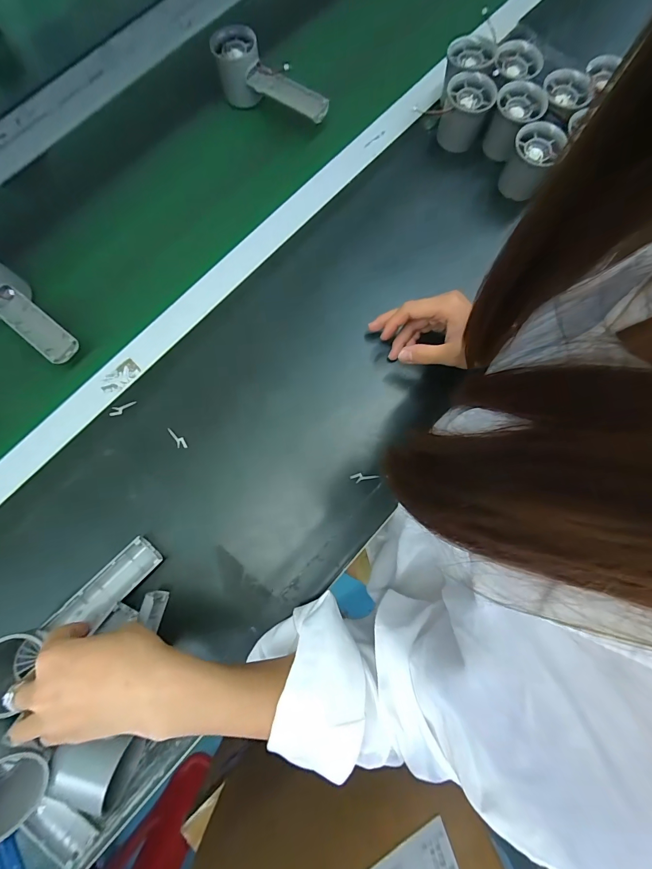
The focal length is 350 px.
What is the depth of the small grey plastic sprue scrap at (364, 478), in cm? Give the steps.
Edges: (350, 480), (377, 475)
True span ~ 2.8 cm
Apparent span = sqrt((377 - 350)**2 + (480 - 475)**2) = 27 px
Depth = focal length * true span / apparent span = 350 * 2.8 / 27 = 36.3 cm
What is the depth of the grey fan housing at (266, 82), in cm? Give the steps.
Edges: (216, 30), (319, 124)
True span ~ 17.3 cm
Apparent span = sqrt((319 - 216)**2 + (124 - 30)**2) = 139 px
Depth = focal length * true span / apparent span = 350 * 17.3 / 139 = 43.6 cm
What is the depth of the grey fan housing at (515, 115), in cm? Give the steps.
Edges: (540, 86), (484, 153)
True span ~ 10.3 cm
Apparent span = sqrt((540 - 484)**2 + (153 - 86)**2) = 87 px
Depth = focal length * true span / apparent span = 350 * 10.3 / 87 = 41.4 cm
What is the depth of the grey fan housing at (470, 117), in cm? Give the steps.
Edges: (476, 72), (457, 153)
True span ~ 9.9 cm
Apparent span = sqrt((476 - 457)**2 + (153 - 72)**2) = 83 px
Depth = focal length * true span / apparent span = 350 * 9.9 / 83 = 41.7 cm
